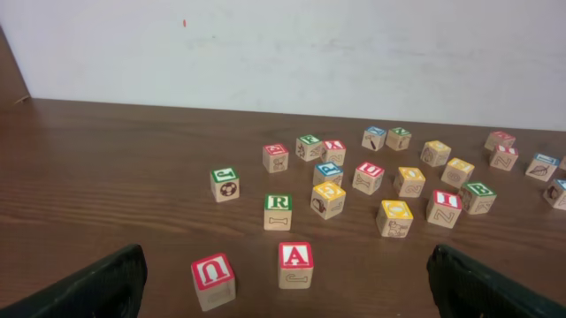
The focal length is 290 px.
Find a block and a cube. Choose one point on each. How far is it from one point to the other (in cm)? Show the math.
Block: at (213, 274), depth ~ 24.1 cm
Cube: at (225, 177), depth ~ 35.6 cm
Offset in the image plane ~ 7.5 cm
Depth offset = 35.6 - 24.1 = 11.5 cm
Straight-line distance = sqrt(offset in the image plane**2 + depth offset**2) = sqrt(7.5**2 + 11.5**2) = 13.7 cm
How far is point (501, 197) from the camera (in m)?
0.407
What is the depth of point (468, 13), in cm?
51.7
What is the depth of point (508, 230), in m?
0.351
